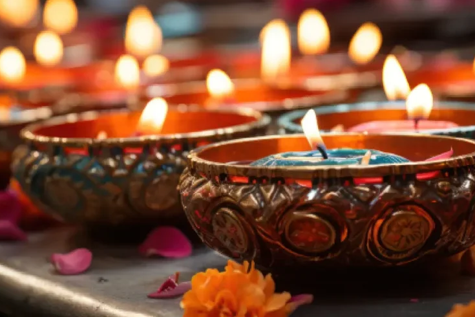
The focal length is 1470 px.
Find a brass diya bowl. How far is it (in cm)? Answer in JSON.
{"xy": [344, 202], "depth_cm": 42.7}
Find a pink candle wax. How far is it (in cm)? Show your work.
Pixel: (401, 127)
Edges: (348, 129), (458, 125)
Apparent size = √((458 − 348)² + (129 − 125)²) = 110 px
True size ≈ 4.0 cm
Depth = focal length × true size ÷ apparent size = 1470 × 4.0 ÷ 110 = 53.5 cm
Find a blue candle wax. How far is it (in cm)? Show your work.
Pixel: (331, 160)
Edges: (250, 163), (406, 158)
Apparent size = √((406 − 250)² + (163 − 158)²) = 156 px
True size ≈ 4.8 cm
Depth = focal length × true size ÷ apparent size = 1470 × 4.8 ÷ 156 = 45.2 cm
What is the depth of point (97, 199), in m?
0.516
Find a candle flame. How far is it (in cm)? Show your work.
Pixel: (275, 50)
Edges: (272, 79), (277, 19)
Apparent size = √((277 − 272)² + (79 − 19)²) = 60 px
True size ≈ 3.1 cm
Depth = focal length × true size ÷ apparent size = 1470 × 3.1 ÷ 60 = 76.0 cm
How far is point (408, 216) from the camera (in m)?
0.428
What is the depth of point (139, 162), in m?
0.513
